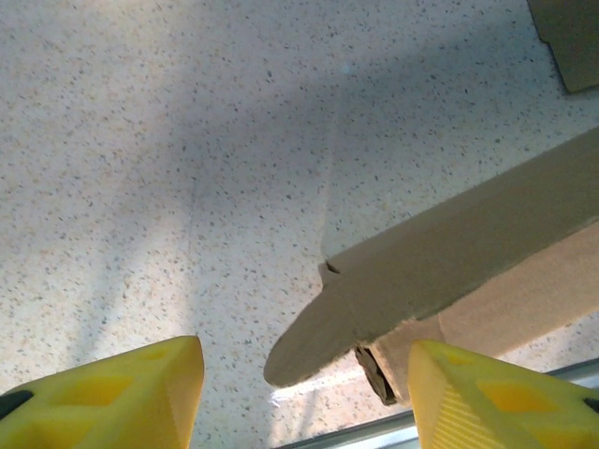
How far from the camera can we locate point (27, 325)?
30.2cm

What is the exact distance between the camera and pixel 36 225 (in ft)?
1.001

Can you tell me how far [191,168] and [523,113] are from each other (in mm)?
278

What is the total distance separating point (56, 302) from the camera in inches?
11.88

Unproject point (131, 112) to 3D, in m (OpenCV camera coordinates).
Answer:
(-0.142, -0.094, 0.307)

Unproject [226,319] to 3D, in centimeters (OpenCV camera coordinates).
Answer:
(-5.9, 7.8, 29.6)

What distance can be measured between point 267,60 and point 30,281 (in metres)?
0.272

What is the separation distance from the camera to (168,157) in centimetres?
30.4

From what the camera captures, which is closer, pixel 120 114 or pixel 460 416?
pixel 460 416

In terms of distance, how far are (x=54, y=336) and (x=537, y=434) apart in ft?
1.144

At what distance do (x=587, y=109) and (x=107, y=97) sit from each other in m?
0.400

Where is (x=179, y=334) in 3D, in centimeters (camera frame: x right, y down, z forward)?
(-9.8, 9.0, 29.7)

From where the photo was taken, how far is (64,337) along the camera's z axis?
0.985 ft

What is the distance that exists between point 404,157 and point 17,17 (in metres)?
0.354

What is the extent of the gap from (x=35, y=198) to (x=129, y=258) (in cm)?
9.8

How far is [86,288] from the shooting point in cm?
30.1

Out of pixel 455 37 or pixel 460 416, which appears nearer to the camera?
pixel 460 416

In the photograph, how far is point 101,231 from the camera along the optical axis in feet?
0.994

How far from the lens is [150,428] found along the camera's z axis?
0.066 metres

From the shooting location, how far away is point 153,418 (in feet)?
0.221
